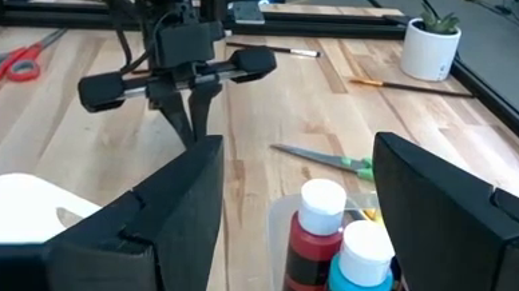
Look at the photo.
<question>Does the end effector need a leftward or rightward shift to align with the teal bottle @ x=356, y=274? Tell me briefly.</question>
<answer>Right!</answer>
<question>whats the distance to the red bottle @ x=308, y=246 from the gripper fingers
Tell me briefly.</question>
<answer>The gap is 16.0 cm.</answer>
<question>How far does the hand need to go straight ahead to be even with the teal bottle @ x=356, y=274? Tell me briefly.</question>
<answer>8.3 cm forward.</answer>
